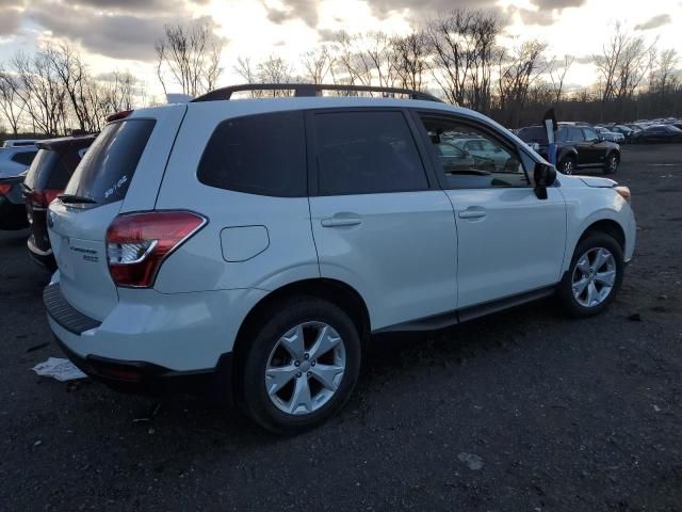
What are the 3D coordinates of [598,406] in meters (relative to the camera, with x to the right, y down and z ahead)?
(1.52, 0.89, 3.11)

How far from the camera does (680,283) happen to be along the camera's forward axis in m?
5.46

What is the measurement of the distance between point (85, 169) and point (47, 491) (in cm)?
170

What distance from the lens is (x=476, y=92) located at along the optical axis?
61.4 meters

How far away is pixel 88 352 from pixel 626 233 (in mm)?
4307

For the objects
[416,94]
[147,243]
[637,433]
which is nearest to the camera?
[147,243]

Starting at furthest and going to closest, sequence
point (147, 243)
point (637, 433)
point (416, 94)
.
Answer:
point (416, 94) > point (637, 433) > point (147, 243)

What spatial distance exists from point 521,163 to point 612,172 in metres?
17.8

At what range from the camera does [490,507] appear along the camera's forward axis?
2330 millimetres

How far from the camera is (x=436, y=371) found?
3.68m

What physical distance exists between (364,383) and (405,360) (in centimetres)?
48

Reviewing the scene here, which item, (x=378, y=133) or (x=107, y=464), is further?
(x=378, y=133)

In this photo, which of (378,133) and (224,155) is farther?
(378,133)

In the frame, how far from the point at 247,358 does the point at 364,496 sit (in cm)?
85

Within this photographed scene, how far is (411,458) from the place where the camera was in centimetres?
271

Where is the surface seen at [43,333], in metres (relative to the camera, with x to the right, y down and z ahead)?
(-2.63, 0.68, 4.65)

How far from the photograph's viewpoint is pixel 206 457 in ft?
9.12

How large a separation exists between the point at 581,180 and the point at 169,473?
3.73 m

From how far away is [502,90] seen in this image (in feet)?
208

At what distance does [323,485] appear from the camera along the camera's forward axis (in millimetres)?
2525

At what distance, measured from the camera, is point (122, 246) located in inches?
93.7

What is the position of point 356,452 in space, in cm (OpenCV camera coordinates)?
(8, 104, 278)

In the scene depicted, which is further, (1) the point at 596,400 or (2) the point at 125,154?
(1) the point at 596,400
